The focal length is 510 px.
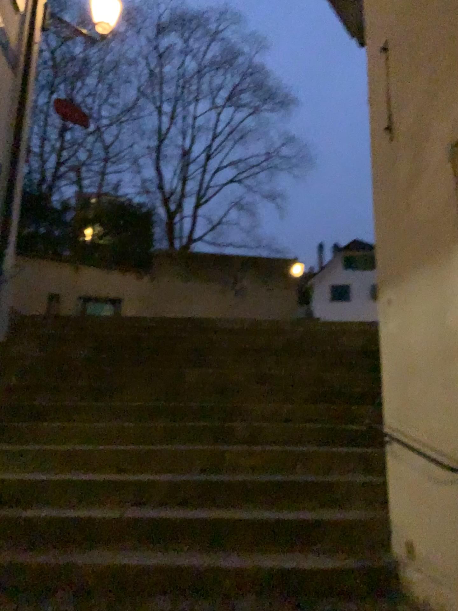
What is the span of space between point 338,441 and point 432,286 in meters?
2.03

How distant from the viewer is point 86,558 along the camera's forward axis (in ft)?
9.45

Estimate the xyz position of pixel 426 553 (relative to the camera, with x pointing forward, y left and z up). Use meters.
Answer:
(2.49, -0.96, -1.24)

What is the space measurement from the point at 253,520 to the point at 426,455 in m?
1.31

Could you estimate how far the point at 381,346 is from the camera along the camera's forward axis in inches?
118

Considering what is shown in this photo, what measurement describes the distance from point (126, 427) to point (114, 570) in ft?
5.22

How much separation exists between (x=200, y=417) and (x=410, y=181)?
2.68 metres

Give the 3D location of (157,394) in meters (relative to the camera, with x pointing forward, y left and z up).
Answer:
(4.93, 0.68, -0.91)

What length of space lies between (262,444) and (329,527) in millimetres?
993

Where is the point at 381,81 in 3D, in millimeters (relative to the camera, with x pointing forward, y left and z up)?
(3332, -996, 1412)

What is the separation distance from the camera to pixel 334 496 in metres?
3.53

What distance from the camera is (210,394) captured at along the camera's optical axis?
4984mm

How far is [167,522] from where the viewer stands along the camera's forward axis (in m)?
3.23

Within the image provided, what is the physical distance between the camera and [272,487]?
3648 millimetres

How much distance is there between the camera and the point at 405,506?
2.71 m

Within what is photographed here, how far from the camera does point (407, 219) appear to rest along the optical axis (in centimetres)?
284

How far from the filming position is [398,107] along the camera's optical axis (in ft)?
10.0

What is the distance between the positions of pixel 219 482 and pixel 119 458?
79cm
